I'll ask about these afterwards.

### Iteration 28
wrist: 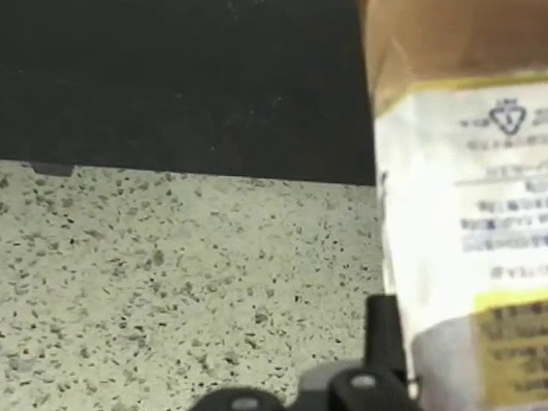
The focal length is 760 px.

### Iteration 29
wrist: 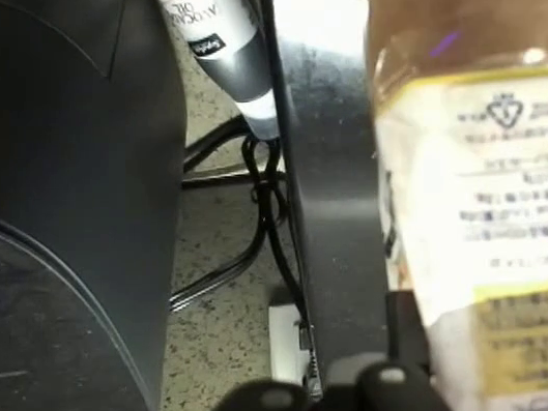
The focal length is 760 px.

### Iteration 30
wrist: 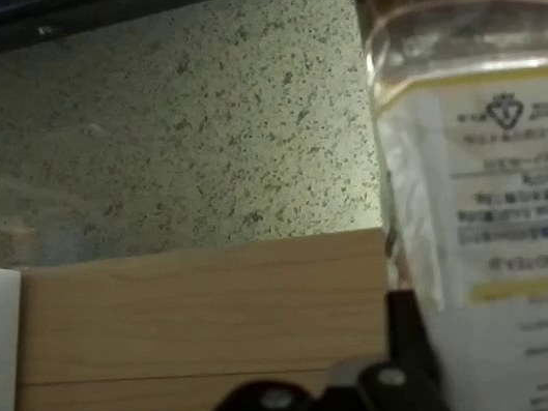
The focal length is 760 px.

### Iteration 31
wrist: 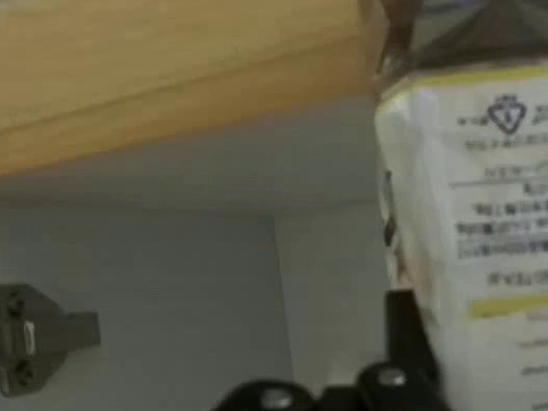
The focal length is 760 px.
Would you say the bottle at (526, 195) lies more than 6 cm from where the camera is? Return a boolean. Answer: True
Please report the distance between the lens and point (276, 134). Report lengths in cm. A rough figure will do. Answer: 29 cm.
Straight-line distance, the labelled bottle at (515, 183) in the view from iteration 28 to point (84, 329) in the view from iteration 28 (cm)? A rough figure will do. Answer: 29 cm.
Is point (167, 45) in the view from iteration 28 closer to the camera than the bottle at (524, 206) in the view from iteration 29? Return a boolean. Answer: False
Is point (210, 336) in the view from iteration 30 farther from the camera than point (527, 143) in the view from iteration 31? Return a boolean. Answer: True
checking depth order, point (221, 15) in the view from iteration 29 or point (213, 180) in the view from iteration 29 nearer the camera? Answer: Point (221, 15) in the view from iteration 29.
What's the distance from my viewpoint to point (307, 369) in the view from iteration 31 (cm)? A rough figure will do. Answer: 54 cm.
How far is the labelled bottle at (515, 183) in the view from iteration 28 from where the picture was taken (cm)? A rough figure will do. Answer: 13 cm.
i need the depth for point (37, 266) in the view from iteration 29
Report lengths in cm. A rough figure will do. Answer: 33 cm.
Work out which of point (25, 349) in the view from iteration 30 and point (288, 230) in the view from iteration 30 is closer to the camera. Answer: Point (25, 349) in the view from iteration 30.
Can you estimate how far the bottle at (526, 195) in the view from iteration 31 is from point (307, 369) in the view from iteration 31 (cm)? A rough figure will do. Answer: 42 cm.
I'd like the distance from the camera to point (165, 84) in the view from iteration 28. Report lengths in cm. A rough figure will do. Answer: 29 cm.
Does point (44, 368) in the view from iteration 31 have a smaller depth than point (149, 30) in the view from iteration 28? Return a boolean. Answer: False
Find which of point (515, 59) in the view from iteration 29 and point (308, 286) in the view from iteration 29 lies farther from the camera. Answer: Point (308, 286) in the view from iteration 29.
